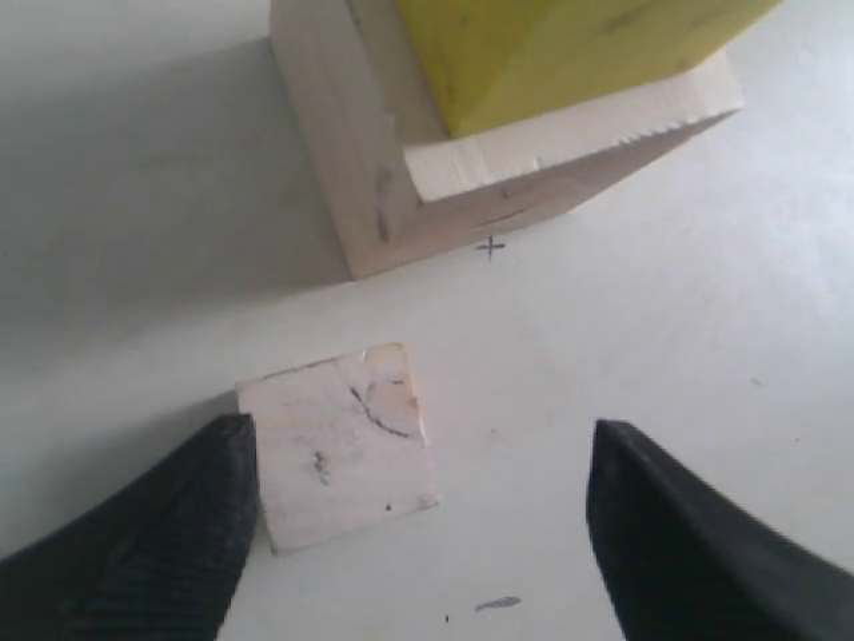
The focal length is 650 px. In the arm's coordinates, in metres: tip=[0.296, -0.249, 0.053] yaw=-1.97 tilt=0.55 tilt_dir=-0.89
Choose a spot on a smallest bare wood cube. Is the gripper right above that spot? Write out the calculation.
Smallest bare wood cube: pixel (344, 466)
Spot straight below the gripper: (390, 445)
Offset right in the image: about -0.010 m
Offset up in the image: about -0.004 m
Image right, in the arm's axes = (cos(yaw), sin(yaw)) = (cos(-1.97), sin(-1.97)) = (-0.389, -0.921)
Image up, in the arm's axes = (-sin(yaw), cos(yaw)) = (0.921, -0.389)
Move = offset right * image right + offset up * image up = -0.010 * (-0.389, -0.921) + (-0.004) * (0.921, -0.389) = (0.000, 0.011) m
Goal = tip + move = (0.296, -0.249) + (0.000, 0.011) = (0.296, -0.238) m
Distance to move = sqrt(0.000^2 + 0.011^2) = 0.011 m
Lined up (within 0.02 m)? 0.011 < 0.02, so yes
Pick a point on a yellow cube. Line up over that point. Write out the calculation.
Yellow cube: pixel (502, 60)
Spot straight below the gripper: (390, 445)
Offset right in the image: about 0.002 m
Offset up in the image: about 0.064 m
Image right, in the arm's axes = (cos(yaw), sin(yaw)) = (cos(-1.97), sin(-1.97)) = (-0.389, -0.921)
Image up, in the arm's axes = (-sin(yaw), cos(yaw)) = (0.921, -0.389)
Move = offset right * image right + offset up * image up = 0.002 * (-0.389, -0.921) + 0.064 * (0.921, -0.389) = (0.058, -0.027) m
Goal = tip + move = (0.296, -0.249) + (0.058, -0.027) = (0.354, -0.276) m
Distance to move = sqrt(0.058^2 + (-0.027)^2) = 0.064 m
Lined up to begin with (within 0.02 m)? 0.064 >= 0.02, so no
